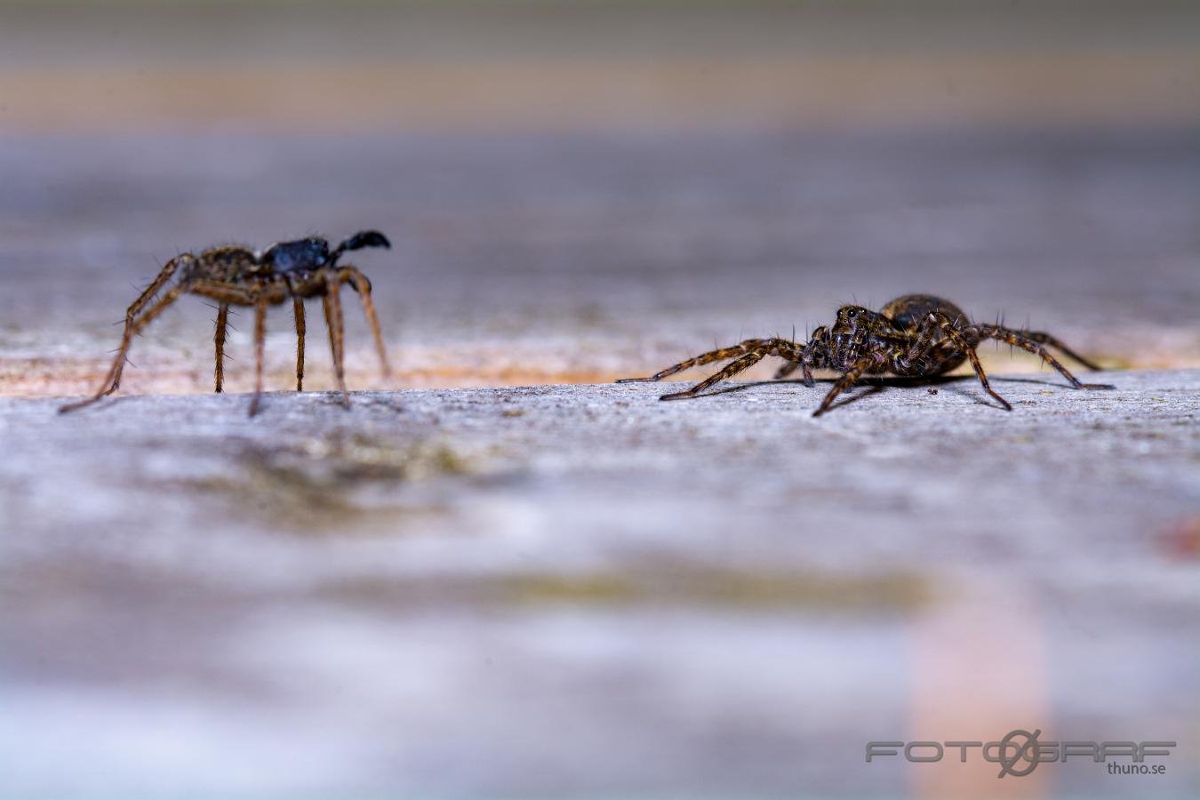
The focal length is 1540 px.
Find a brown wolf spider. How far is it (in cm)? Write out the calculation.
Location: (880, 349)
Edges: (617, 381), (1092, 364)
Span in pixels = sqrt((1092 - 617)**2 + (381 - 364)**2) = 475 px
Actual span ~ 1.4 cm
Depth = focal length * actual span / span in pixels = 1540 * 1.4 / 475 = 4.5 cm
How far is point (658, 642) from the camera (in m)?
0.028
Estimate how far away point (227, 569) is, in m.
0.029
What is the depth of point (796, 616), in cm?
2.8
